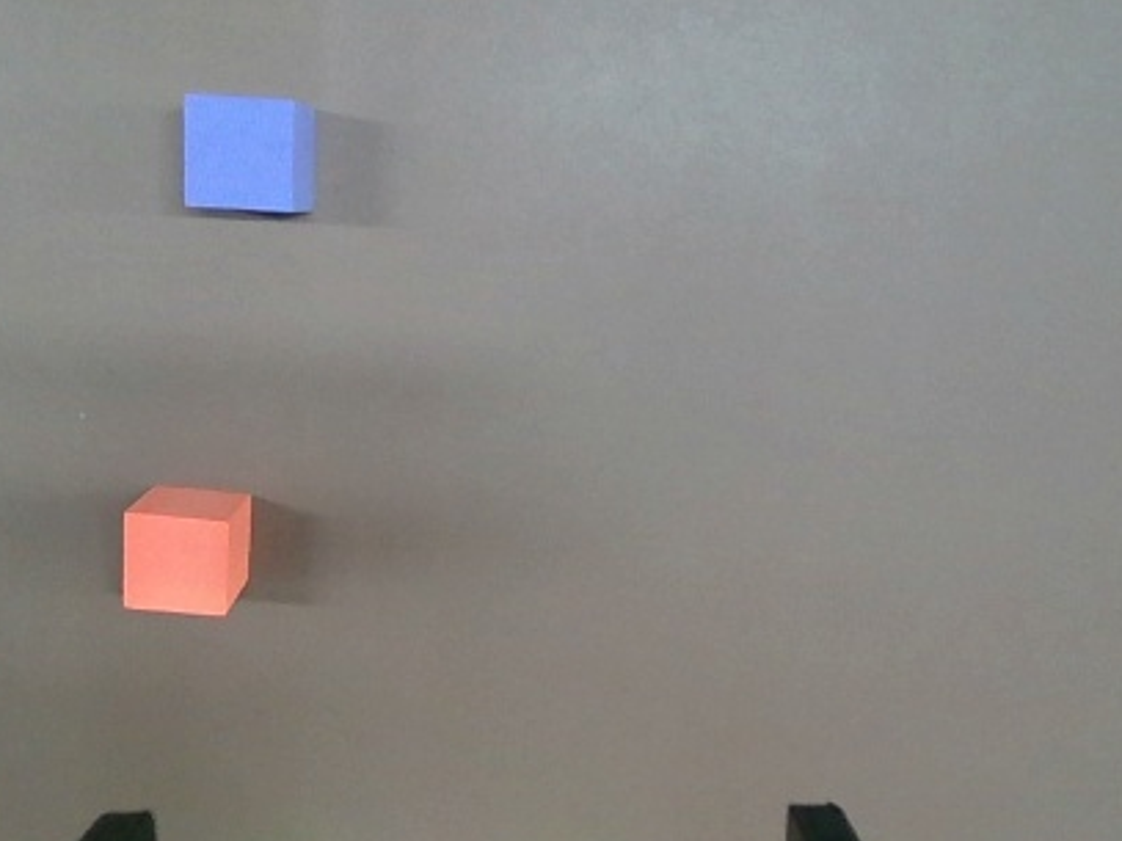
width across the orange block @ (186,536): 7.0 centimeters
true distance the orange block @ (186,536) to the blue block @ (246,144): 22.8 centimeters
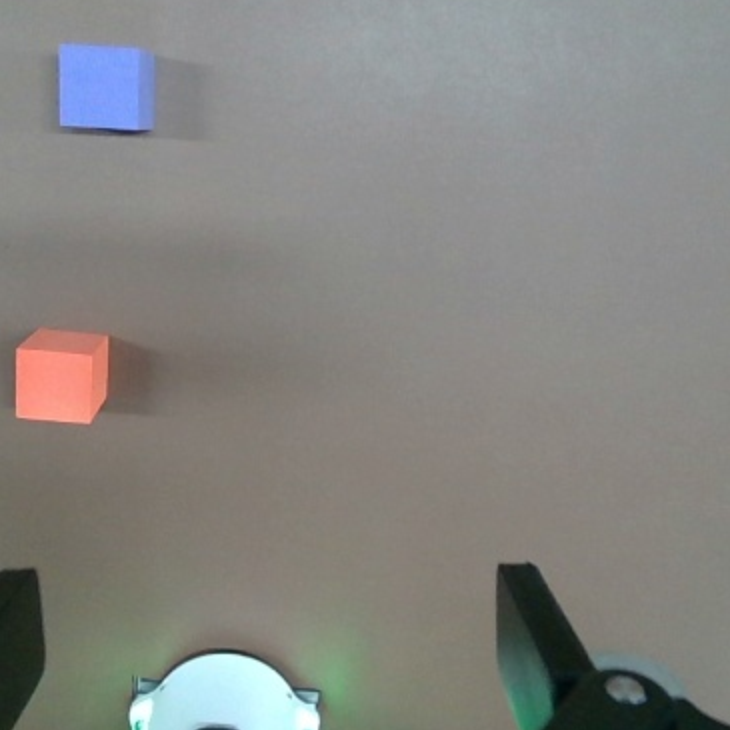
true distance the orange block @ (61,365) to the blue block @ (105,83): 22.6 centimeters
